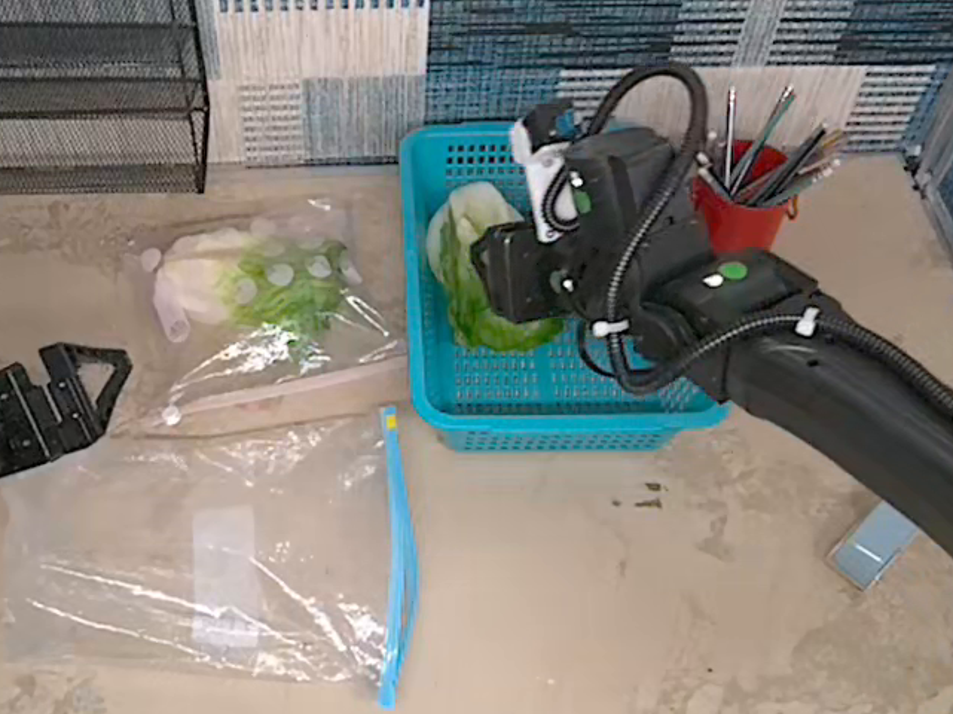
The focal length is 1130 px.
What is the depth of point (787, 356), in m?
0.58
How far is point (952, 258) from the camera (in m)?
1.21
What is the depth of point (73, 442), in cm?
70.5
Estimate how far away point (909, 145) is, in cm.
125.1
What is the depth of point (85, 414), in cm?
69.8
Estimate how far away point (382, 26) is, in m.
1.13
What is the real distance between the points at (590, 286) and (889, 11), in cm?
62.4
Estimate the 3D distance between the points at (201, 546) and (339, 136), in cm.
49.1
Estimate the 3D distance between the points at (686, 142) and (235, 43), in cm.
60.3
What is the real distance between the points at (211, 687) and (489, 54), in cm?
67.1
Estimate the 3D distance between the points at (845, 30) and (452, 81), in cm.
39.9
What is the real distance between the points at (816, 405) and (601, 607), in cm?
39.9
